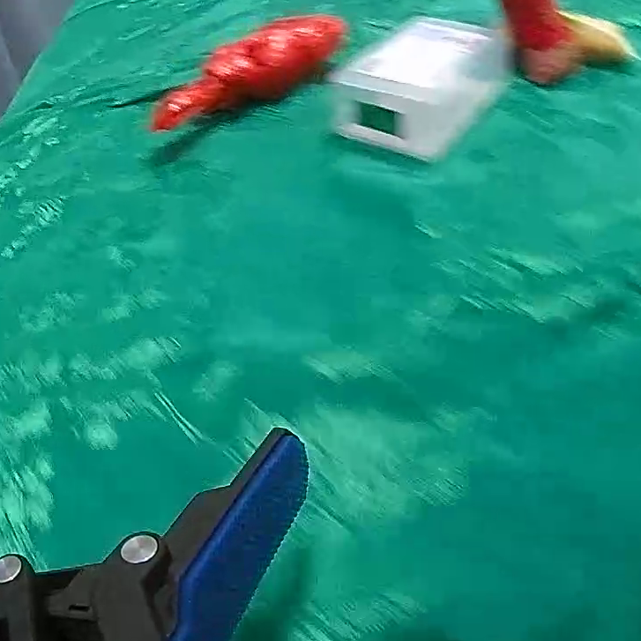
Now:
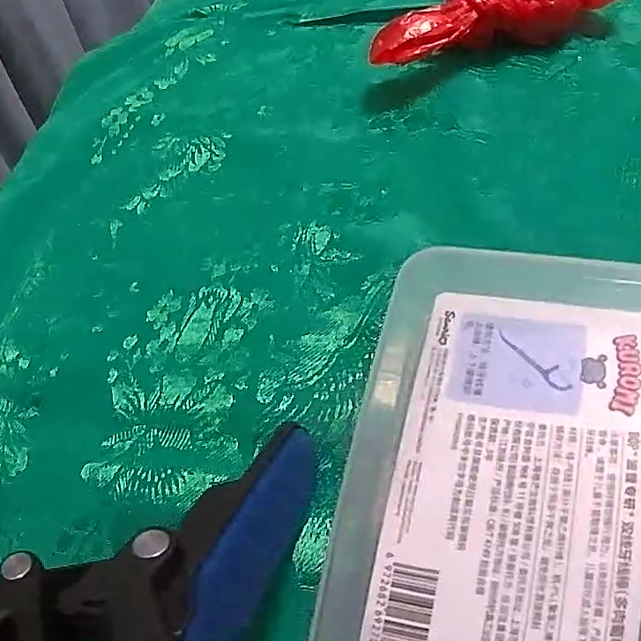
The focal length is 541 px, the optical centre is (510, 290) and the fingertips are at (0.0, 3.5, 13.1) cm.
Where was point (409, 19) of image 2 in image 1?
[175, 96]
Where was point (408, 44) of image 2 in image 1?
[174, 115]
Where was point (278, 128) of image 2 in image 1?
[95, 186]
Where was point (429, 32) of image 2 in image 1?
[189, 104]
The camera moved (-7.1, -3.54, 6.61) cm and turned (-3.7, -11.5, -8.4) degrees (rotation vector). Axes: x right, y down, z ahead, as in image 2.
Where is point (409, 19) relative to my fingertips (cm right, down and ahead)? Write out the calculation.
In image 1: (175, 96)
Lens distortion: too large to triangulate
Depth ~ 18.5 cm
Right of the camera ~ -3.9 cm
Down from the camera ~ -10.3 cm
From the fingertips = (right, down, depth) - fingertips = (-3.9, -10.3, 18.5) - (0.0, 3.5, 13.1) = (-3.9, -13.8, 5.4) cm
Between the fingers? no
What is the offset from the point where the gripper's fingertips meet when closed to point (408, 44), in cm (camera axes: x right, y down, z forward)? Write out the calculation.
In image 1: (174, 115)
Lens distortion: too large to triangulate
Depth ~ 18.3 cm
Right of the camera ~ -3.8 cm
Down from the camera ~ -9.1 cm
From the fingertips = (right, down, depth) - fingertips = (-3.8, -9.1, 18.3) - (0.0, 3.5, 13.1) = (-3.8, -12.6, 5.2) cm
Between the fingers? no
